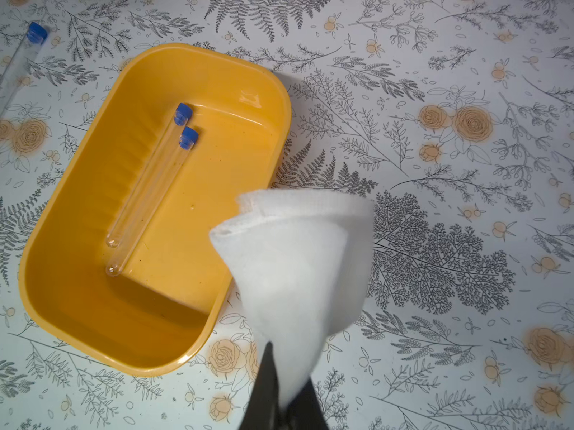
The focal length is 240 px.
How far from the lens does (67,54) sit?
0.991ft

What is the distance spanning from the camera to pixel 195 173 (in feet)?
0.851

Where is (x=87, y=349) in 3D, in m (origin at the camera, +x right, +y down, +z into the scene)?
(-0.140, 0.088, 0.163)

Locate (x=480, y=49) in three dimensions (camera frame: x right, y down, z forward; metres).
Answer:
(0.218, -0.175, 0.281)

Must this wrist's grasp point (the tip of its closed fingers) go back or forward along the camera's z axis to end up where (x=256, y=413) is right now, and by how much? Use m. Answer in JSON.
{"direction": "back", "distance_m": 0.032}

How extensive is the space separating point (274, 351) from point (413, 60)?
324mm

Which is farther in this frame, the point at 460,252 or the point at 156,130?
the point at 156,130

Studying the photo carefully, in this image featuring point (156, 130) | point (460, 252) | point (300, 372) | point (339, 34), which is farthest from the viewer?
point (339, 34)

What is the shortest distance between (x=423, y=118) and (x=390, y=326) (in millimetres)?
204

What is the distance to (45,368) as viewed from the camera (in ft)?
0.729

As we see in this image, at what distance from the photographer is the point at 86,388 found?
0.713 feet

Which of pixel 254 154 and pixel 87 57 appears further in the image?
pixel 87 57

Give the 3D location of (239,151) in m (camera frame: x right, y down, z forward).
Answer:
(-0.053, -0.065, 0.263)

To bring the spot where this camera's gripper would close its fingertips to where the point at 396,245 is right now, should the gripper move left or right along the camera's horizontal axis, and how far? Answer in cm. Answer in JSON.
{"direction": "right", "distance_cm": 10.8}

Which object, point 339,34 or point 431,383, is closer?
point 431,383

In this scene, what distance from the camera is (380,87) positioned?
0.275 m

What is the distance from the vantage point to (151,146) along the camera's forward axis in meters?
0.260

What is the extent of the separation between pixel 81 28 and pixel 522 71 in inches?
21.12

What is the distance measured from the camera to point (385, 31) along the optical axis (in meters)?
0.291

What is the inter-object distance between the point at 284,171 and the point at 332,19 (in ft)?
0.632

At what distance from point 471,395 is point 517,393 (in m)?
0.037

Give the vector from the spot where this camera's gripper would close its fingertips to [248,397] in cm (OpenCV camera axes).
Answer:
(-3.2, 10.0, 11.7)

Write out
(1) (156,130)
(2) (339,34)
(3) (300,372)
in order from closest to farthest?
(3) (300,372)
(1) (156,130)
(2) (339,34)

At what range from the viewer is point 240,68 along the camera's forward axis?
0.718 feet

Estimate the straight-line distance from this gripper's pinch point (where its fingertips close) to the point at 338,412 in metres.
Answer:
0.162

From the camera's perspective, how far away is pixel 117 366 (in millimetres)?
160

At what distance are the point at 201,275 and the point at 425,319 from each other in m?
0.212
